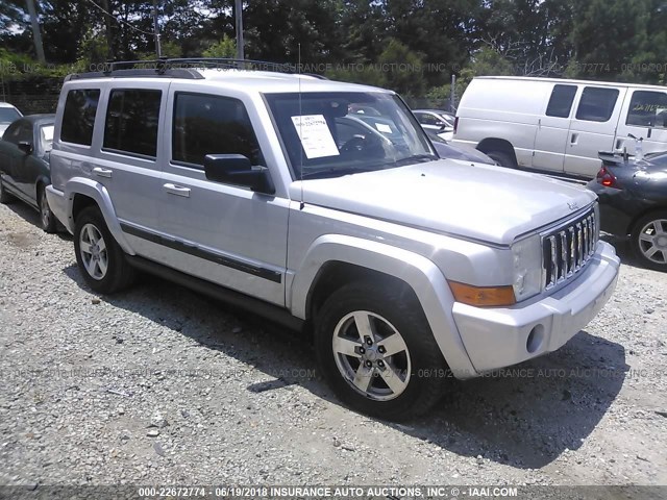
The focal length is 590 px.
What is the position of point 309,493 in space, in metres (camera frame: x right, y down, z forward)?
(-0.12, 1.18, 2.88)

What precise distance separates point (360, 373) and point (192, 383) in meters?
1.16

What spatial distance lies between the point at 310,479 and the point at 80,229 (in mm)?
3521

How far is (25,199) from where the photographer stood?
8.17 metres

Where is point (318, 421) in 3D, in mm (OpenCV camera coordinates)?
(-88, 998, 3453)

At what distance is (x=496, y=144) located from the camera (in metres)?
10.8

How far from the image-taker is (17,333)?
457cm

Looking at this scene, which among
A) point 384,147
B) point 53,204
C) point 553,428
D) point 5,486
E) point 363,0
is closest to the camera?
point 5,486

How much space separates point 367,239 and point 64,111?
12.3 feet

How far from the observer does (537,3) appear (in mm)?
52562

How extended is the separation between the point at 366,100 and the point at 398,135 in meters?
0.36

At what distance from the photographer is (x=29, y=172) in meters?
7.82

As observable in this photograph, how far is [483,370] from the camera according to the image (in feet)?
9.98

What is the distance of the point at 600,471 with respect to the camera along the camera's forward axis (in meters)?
3.07

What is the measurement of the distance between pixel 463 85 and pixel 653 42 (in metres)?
13.5

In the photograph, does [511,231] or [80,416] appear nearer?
[511,231]

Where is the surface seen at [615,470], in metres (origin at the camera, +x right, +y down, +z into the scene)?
(1.46, 1.14, 3.08)

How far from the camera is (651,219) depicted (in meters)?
6.45

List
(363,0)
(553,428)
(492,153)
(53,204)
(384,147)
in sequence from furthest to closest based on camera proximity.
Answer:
(363,0), (492,153), (53,204), (384,147), (553,428)

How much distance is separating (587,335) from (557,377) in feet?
2.68

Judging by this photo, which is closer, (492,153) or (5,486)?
(5,486)

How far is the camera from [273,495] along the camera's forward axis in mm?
2867

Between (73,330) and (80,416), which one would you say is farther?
(73,330)
